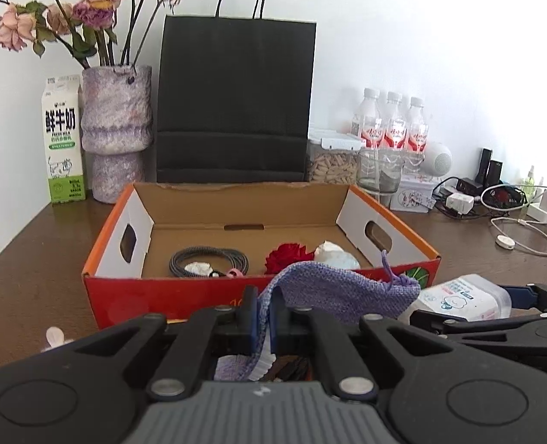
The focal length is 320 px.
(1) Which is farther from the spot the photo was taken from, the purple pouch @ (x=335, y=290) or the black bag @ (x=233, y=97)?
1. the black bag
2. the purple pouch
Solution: 1
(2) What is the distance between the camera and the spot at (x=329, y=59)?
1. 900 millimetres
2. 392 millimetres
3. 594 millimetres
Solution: 3
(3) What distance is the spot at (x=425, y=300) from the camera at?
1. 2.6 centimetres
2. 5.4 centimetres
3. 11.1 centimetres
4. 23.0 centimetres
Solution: 4
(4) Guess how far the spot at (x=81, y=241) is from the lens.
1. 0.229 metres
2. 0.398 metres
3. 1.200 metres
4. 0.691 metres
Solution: 2
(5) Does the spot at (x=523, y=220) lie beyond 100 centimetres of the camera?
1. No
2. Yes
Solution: 1
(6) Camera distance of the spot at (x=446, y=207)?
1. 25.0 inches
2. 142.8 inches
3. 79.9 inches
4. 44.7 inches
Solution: 1
